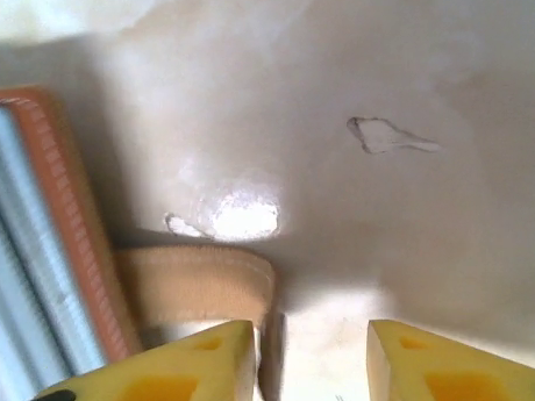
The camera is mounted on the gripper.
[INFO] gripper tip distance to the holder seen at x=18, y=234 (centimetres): 6.5
